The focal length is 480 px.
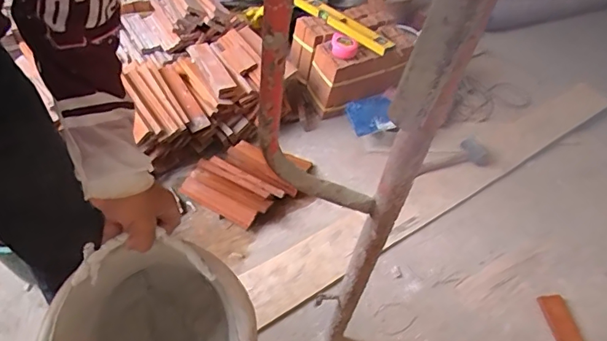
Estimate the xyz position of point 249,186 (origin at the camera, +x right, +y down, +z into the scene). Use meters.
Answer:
(-0.153, 0.046, 1.366)

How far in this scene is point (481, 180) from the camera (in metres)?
1.363

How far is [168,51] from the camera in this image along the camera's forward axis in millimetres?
1522

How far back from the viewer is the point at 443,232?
138.9 centimetres

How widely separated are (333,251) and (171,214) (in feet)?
2.737

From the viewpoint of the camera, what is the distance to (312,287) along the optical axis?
4.243 ft

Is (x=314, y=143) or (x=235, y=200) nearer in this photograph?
(x=235, y=200)

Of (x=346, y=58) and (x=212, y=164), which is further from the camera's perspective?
(x=346, y=58)

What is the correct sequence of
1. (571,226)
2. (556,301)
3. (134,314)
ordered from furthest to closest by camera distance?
(571,226), (556,301), (134,314)

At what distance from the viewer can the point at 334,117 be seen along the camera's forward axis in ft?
5.240

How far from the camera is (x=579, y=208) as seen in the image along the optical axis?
60.67 inches

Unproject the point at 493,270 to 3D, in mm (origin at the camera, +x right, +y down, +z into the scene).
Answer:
(547, 290, 1398)

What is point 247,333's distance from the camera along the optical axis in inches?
22.05

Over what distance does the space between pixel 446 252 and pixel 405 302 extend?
19.9 cm

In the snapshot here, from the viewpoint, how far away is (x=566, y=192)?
1.561m

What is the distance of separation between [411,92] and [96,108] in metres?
0.308

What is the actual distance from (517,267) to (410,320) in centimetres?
38.2

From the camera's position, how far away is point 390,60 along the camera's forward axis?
5.066 feet

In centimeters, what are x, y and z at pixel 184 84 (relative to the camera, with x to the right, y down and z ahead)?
(-35.0, -25.1, 141.8)

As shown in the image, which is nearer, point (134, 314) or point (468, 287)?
point (134, 314)

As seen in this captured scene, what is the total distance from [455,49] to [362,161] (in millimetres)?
1113

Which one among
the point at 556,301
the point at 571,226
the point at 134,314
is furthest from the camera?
the point at 571,226

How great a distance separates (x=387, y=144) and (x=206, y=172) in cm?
56.2
